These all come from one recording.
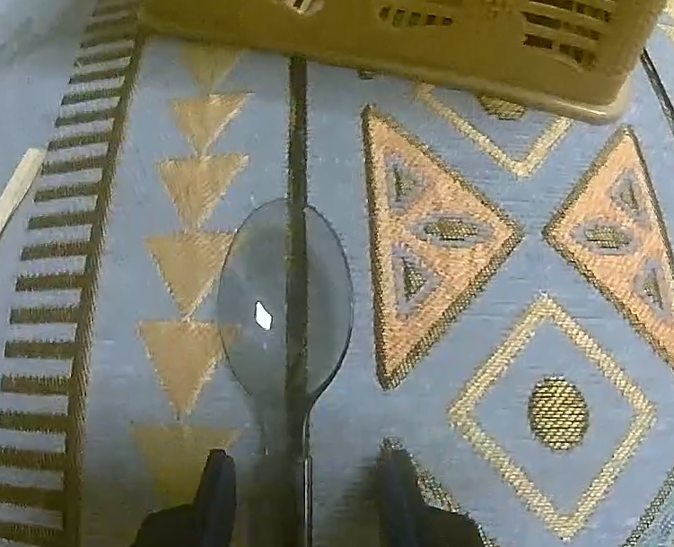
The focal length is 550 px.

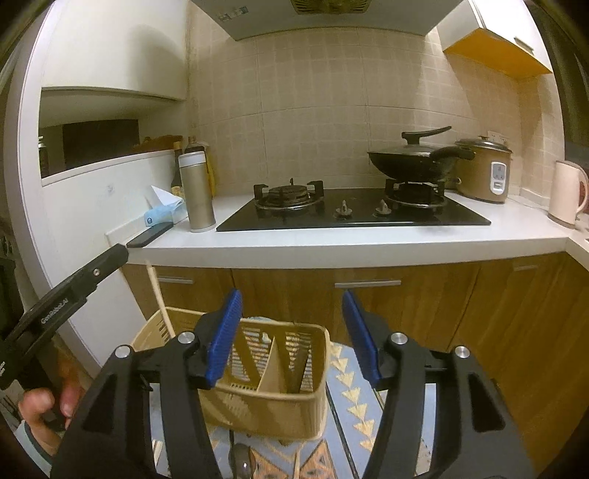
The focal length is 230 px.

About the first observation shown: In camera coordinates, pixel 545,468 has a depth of 0.123 meters.
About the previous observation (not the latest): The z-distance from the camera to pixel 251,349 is 0.140 meters.
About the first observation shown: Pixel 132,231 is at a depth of 0.157 meters.
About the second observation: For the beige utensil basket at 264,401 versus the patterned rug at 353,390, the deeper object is the patterned rug.
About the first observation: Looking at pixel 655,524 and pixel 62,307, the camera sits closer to pixel 655,524.
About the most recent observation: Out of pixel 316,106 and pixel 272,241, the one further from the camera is pixel 316,106.
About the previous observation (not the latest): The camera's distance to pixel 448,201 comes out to 0.155 meters.
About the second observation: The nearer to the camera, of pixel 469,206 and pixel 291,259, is pixel 291,259.
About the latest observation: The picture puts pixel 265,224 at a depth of 0.537 meters.
